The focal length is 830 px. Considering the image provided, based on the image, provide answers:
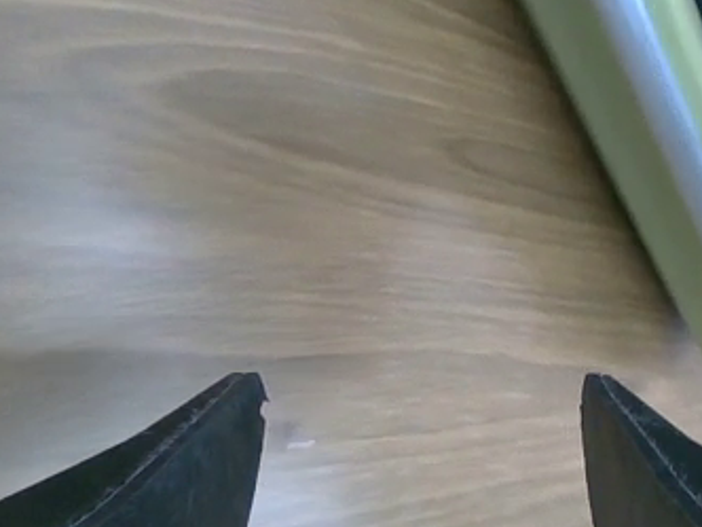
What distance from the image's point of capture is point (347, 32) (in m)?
0.245

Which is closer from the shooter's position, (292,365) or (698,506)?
(698,506)

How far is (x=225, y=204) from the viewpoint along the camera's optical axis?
0.224 m

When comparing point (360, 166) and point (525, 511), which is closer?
point (360, 166)

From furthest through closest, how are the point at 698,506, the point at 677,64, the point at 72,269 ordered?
the point at 677,64 > the point at 72,269 > the point at 698,506

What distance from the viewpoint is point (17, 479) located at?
0.196 m

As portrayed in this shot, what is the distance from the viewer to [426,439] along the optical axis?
0.881 ft

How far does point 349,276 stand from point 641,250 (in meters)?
0.151

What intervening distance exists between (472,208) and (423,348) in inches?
1.97

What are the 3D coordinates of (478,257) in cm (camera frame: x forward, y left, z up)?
(28.0, -4.4, 0.2)

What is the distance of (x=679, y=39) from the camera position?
0.225 m

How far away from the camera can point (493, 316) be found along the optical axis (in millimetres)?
285

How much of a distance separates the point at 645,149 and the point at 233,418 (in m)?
0.186

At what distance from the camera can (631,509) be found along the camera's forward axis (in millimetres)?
105

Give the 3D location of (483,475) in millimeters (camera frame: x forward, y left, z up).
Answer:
(286, -47, -74)

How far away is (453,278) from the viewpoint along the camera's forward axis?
0.897 feet

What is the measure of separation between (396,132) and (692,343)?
0.195 meters

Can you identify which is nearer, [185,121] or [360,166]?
[185,121]

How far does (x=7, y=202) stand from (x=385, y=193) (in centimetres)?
10.6

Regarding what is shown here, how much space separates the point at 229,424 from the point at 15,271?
0.088 metres

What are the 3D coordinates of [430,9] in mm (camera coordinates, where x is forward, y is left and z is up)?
(262, -25, 80)

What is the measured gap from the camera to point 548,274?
30.1cm

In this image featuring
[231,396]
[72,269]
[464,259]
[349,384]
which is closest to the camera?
[231,396]
